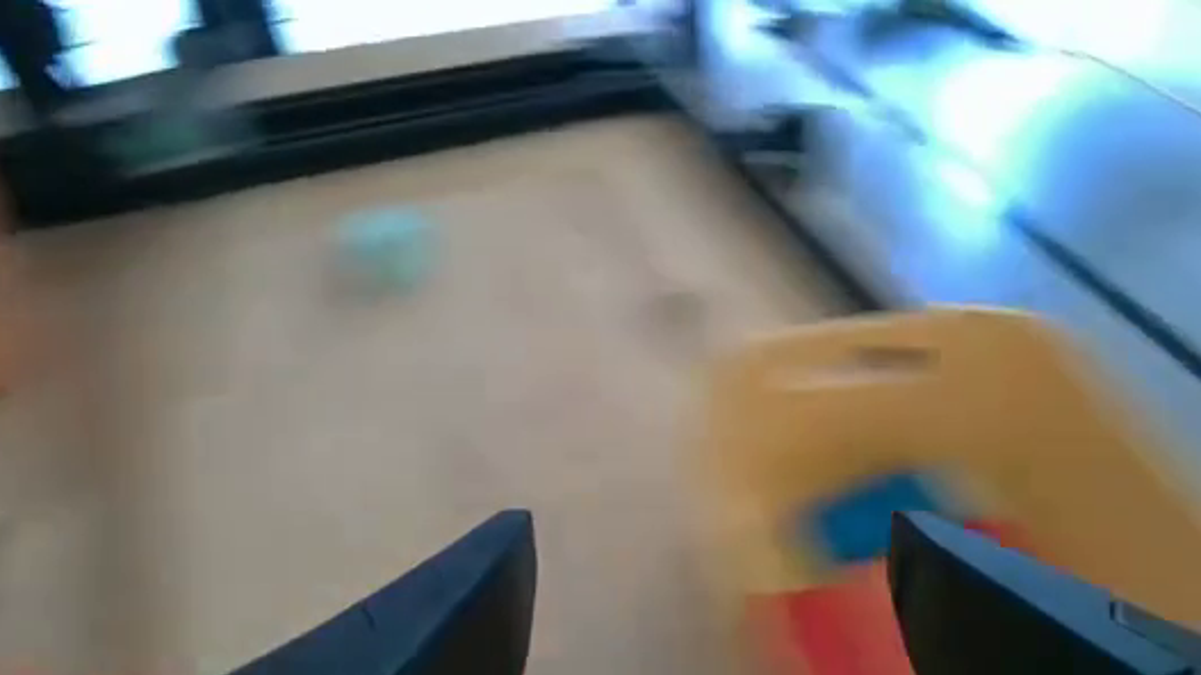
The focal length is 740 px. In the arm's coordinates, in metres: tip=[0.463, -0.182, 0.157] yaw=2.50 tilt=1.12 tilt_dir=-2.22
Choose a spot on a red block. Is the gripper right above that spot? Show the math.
Red block: pixel (842, 651)
Spot straight below the gripper: below the picture
Gap right in the picture: about 0.056 m
Gap up in the picture: about 0.049 m
Picture right, in the arm's axes = (cos(yaw), sin(yaw)) = (cos(2.50), sin(2.50)) = (-0.801, 0.598)
Picture up, in the arm's axes = (-sin(yaw), cos(yaw)) = (-0.598, -0.801)
Move = gap right * picture right + gap up * picture up = 0.056 * (-0.801, 0.598) + 0.049 * (-0.598, -0.801) = (-0.074, -0.006) m
Goal = tip + move = (0.463, -0.182) + (-0.074, -0.006) = (0.389, -0.188) m
Distance to move = sqrt((-0.074)^2 + (-0.006)^2) = 0.074 m
Lined up (within 0.02 m)? 0.074 >= 0.02, so no
